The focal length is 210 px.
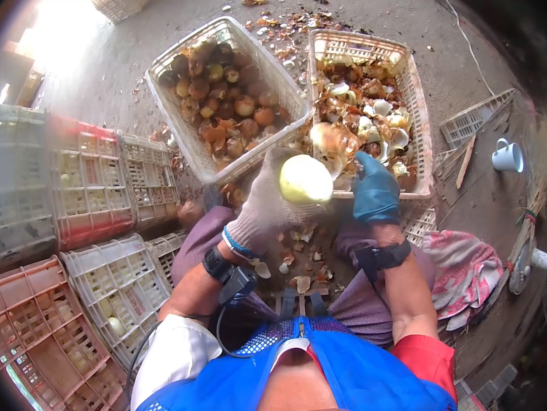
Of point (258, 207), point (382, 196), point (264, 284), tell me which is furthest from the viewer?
point (264, 284)

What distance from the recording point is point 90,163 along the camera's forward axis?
387 mm

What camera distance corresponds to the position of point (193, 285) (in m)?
0.288

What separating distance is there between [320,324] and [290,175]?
236 mm

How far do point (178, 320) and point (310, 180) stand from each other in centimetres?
26.5

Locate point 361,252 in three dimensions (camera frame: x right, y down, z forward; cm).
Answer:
(14.8, 7.9, 32.7)

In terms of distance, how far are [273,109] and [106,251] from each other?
27.49 inches

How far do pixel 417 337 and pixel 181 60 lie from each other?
90.2 cm

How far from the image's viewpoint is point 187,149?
1.716 ft

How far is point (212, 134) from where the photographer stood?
0.669 meters

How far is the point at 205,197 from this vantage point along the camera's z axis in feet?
2.498

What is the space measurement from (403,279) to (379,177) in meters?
0.169

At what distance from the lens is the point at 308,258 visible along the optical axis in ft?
2.536

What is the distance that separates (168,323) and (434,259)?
21.51 inches

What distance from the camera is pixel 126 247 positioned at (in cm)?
44.9

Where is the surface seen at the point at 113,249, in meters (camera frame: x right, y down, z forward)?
(-0.392, 0.103, 0.396)

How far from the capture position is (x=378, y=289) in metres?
0.336

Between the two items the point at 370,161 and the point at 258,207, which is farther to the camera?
the point at 370,161

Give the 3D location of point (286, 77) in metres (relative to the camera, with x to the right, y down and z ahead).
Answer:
(0.034, -0.347, 0.493)

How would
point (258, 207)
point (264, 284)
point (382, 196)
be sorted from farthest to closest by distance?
point (264, 284)
point (382, 196)
point (258, 207)

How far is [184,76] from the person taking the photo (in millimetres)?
579
